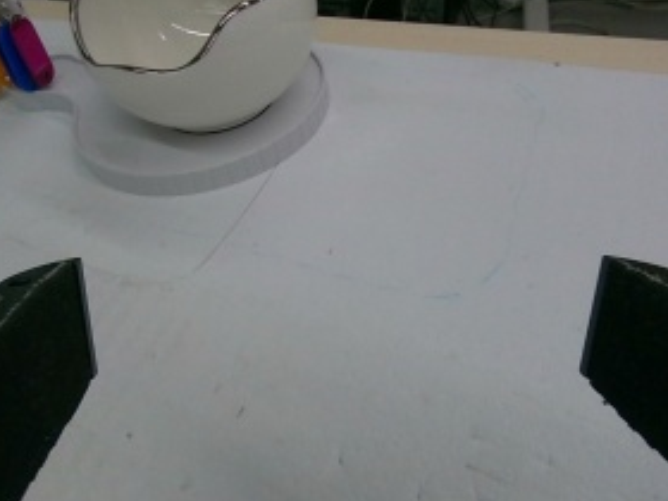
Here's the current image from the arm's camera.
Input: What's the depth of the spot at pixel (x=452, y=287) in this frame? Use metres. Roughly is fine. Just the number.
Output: 0.23
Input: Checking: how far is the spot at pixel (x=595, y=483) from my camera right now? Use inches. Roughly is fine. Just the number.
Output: 7
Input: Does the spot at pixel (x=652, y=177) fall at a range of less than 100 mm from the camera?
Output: nope
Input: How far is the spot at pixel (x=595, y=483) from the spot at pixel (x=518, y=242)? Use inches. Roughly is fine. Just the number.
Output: 4
